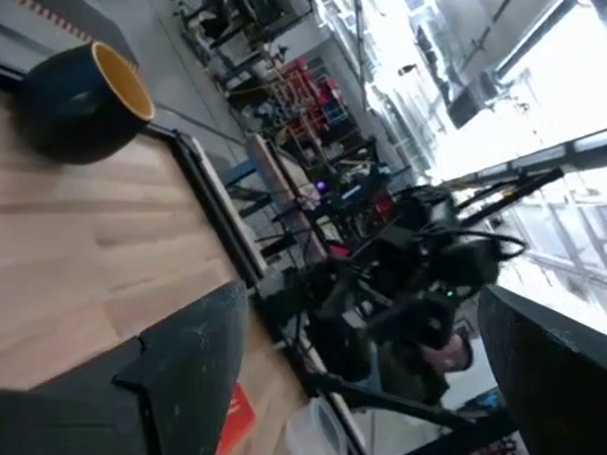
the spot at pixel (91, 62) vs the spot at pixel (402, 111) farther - the spot at pixel (402, 111)
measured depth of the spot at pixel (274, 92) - 14.6 ft
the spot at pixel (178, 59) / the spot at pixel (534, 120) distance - 10.3 ft
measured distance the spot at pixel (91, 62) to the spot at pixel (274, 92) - 13.8 ft
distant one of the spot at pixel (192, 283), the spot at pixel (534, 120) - the spot at pixel (534, 120)
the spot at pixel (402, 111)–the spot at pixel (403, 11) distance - 3.5 ft
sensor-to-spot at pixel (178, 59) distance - 12.9 ft
